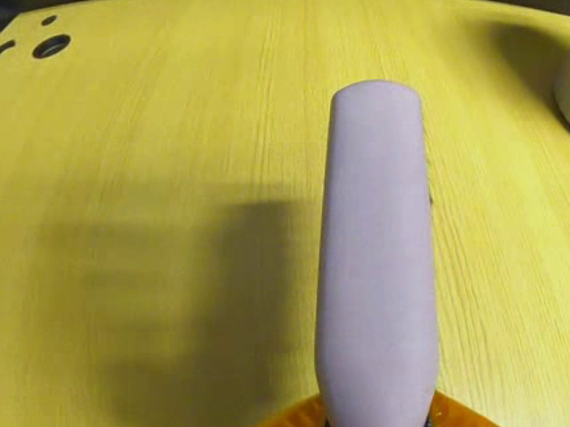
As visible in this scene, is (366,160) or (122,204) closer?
(366,160)

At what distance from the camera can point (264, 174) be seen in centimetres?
25.9

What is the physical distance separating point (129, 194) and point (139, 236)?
3.5cm

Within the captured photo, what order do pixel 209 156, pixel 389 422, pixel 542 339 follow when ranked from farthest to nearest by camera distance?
pixel 209 156 > pixel 542 339 > pixel 389 422

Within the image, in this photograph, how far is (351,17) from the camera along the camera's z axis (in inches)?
14.29

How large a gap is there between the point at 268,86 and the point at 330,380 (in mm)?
258

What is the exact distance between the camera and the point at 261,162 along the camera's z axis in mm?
265

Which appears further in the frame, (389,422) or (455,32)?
(455,32)

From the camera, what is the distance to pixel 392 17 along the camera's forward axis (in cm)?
36.5

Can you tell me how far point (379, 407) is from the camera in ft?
0.311

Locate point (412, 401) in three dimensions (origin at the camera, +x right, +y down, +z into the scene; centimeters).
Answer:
(3.0, 5.6, 9.6)

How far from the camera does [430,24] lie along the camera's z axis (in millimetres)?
360

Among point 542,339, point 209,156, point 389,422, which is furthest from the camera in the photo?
point 209,156

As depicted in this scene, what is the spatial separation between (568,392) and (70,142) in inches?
14.62

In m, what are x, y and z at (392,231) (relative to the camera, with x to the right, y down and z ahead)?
(0.030, 0.006, 0.114)

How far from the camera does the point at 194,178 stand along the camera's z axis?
0.260m

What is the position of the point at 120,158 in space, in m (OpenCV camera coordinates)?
(-0.114, -0.040, 0.271)

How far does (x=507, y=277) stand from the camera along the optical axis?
8.52 inches

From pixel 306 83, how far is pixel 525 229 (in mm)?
198

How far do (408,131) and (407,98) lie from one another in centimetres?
1.7

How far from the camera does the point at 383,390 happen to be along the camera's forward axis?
0.096 meters

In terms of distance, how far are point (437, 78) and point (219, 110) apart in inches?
6.94

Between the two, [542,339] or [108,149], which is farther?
[108,149]
